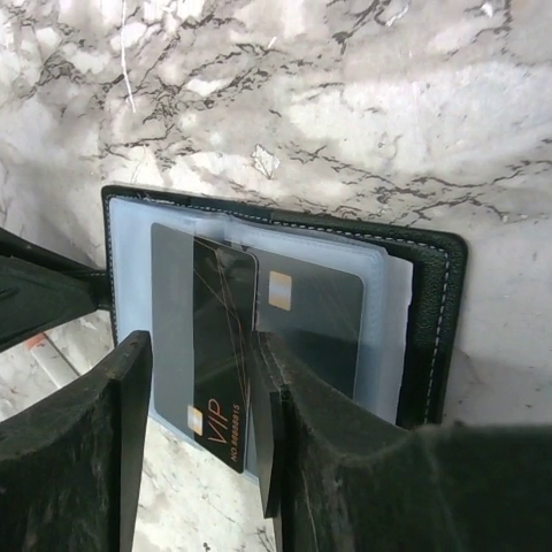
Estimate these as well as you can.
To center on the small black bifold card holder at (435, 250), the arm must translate right.
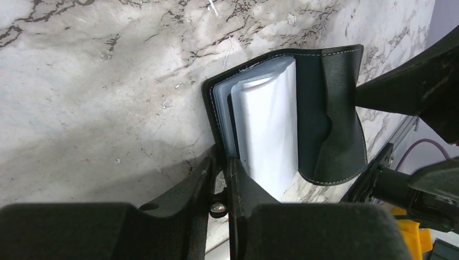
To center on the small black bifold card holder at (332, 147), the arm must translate right.
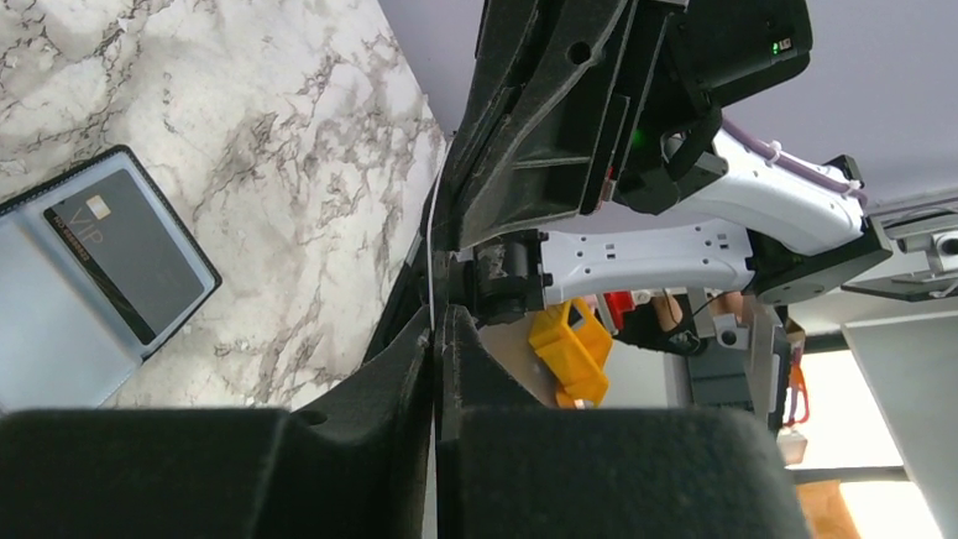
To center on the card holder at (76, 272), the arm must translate left.
